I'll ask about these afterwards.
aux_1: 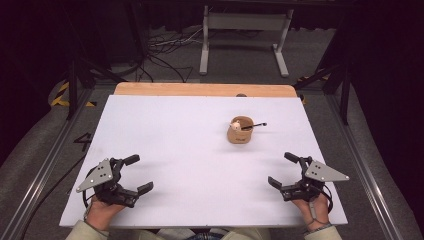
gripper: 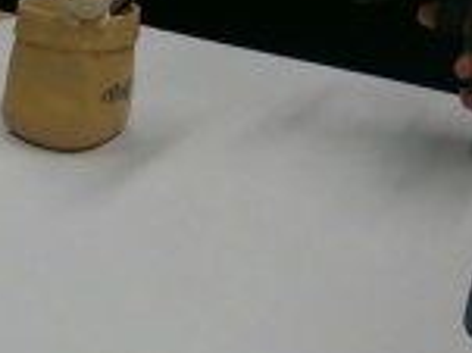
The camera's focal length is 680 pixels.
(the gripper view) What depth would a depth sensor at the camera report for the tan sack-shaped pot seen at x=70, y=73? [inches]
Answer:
The tan sack-shaped pot seen at x=70, y=73 lies at roughly 15.0 inches from the camera.
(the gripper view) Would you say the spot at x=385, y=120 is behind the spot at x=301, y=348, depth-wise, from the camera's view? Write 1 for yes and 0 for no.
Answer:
1
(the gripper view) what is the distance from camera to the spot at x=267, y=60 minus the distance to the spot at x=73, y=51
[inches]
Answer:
The difference in camera distance, the spot at x=267, y=60 minus the spot at x=73, y=51, is 11.2 inches.
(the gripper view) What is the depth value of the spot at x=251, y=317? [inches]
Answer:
The camera is separated from the spot at x=251, y=317 by 11.2 inches.
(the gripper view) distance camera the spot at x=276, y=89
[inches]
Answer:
The spot at x=276, y=89 is at a depth of 22.9 inches.
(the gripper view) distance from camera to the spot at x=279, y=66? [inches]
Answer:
The camera depth at the spot at x=279, y=66 is 25.3 inches.
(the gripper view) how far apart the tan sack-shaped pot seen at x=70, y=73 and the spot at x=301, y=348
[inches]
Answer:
Measured point to point, the tan sack-shaped pot seen at x=70, y=73 and the spot at x=301, y=348 are 8.0 inches apart.
